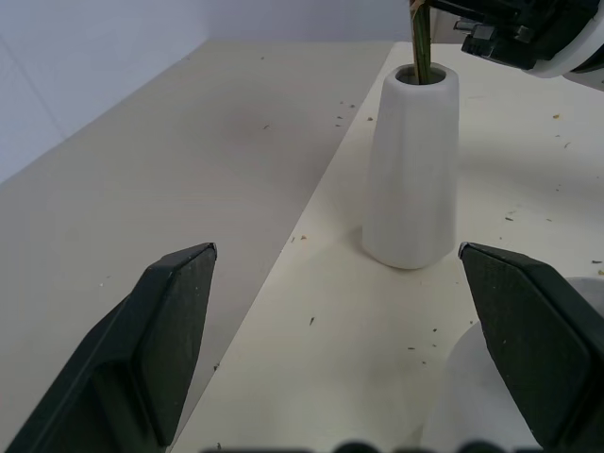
What's the range from the camera to point (377, 261)? Roughly is fine.
It's roughly 31 centimeters from the lens.

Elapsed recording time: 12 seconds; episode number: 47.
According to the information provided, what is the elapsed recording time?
The elapsed recording time is 12 seconds.

Is the camera closer to point (562, 300) than to the white tapered vase at (412, 171)?
Yes.

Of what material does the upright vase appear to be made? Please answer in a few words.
Smooth ceramic or plastic

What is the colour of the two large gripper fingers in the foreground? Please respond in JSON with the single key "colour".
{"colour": "black"}

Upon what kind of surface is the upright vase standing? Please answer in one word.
Table

